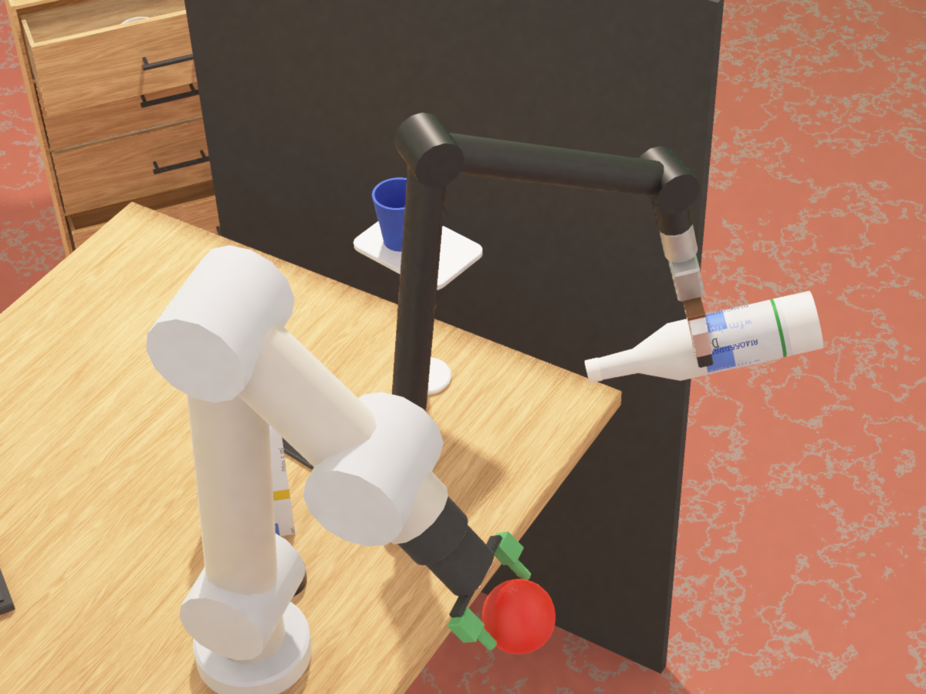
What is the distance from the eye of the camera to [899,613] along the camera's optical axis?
126.64 inches

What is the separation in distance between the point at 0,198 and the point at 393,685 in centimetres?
251.8

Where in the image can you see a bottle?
[728, 339]

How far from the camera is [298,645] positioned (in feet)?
6.736

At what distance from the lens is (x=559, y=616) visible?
125.67 inches

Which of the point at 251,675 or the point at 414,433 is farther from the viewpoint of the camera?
the point at 251,675

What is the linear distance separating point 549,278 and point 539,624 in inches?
36.25

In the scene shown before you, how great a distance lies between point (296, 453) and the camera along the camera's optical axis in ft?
7.611

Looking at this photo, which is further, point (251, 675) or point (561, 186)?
point (561, 186)

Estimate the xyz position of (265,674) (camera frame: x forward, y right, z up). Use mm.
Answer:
(2024, -231, -383)

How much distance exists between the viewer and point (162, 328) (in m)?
1.652

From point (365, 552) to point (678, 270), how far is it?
20.99 inches

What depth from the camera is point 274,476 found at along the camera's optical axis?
2149mm

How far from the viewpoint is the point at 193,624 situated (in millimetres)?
1982

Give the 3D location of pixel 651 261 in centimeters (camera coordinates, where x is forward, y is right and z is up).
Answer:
(251.3, 27.4, 12.4)

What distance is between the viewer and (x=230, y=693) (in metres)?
2.031

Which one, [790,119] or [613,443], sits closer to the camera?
[613,443]

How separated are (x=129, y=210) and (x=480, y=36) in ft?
2.188
